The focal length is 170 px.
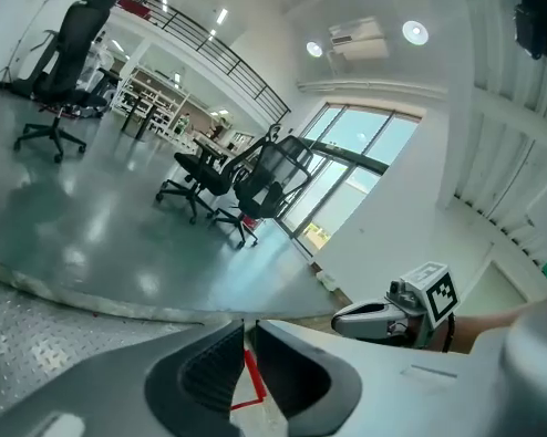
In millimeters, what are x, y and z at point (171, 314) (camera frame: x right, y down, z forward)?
(-458, 432, 592)

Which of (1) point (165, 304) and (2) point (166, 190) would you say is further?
(2) point (166, 190)

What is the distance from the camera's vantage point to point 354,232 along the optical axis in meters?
3.03

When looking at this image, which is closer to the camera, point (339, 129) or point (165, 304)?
point (165, 304)

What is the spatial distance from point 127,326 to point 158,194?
1.11 m

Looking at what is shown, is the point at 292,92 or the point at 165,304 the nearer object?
the point at 165,304

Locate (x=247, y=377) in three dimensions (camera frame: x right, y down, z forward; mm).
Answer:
(-138, 1014, 777)

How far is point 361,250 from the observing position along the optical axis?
9.277ft

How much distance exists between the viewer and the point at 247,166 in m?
1.60

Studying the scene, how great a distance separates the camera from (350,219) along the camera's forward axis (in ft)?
10.48

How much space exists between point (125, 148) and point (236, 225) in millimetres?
1798

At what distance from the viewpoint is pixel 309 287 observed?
2.17 meters

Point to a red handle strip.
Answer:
(255, 377)

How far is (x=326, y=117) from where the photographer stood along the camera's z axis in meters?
5.31

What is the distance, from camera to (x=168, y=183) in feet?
5.22

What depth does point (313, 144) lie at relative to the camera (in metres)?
5.10

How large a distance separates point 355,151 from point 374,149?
18.91 inches

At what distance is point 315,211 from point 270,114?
406.3cm
